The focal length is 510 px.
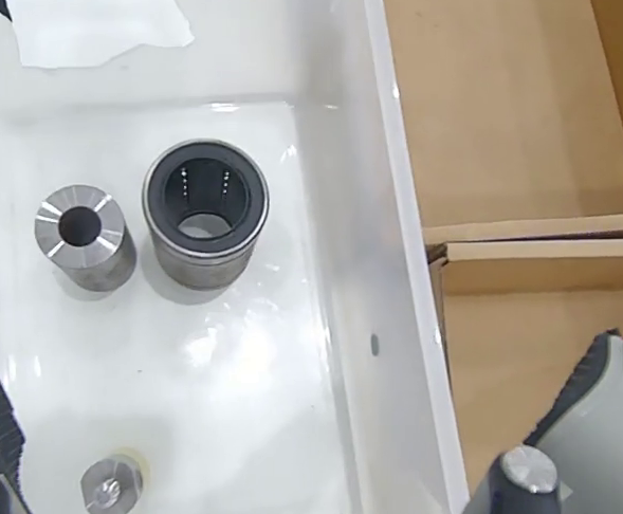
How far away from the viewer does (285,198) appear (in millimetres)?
287

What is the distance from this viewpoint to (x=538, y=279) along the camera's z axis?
0.898 ft

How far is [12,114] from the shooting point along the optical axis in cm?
26.5

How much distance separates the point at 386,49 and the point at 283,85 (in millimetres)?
95

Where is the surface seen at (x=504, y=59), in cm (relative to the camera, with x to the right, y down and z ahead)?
(12.0, -12.4, 33.9)

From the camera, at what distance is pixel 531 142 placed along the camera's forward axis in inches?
12.89

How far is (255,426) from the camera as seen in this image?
0.830 feet

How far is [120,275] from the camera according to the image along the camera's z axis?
0.24 meters

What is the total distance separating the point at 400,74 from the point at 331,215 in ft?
0.35

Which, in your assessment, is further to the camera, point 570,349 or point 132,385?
point 570,349

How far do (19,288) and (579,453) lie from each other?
0.835 feet

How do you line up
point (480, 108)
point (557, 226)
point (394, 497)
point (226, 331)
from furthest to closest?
point (480, 108)
point (226, 331)
point (557, 226)
point (394, 497)

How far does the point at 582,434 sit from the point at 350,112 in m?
0.18

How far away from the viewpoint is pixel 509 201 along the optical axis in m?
0.31

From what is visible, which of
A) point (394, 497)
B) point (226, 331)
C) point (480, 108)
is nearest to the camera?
point (394, 497)

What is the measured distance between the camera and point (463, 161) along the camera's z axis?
0.32 m

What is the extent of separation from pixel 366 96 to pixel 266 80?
8.9 cm

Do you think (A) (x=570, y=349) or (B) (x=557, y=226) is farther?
(A) (x=570, y=349)

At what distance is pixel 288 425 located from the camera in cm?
25.6

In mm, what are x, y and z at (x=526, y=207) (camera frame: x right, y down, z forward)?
(128, -29, 315)

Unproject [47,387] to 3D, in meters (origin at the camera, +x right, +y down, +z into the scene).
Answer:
(-0.133, 0.065, 0.237)

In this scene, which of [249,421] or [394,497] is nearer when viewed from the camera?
[394,497]

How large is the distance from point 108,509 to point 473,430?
0.19 meters
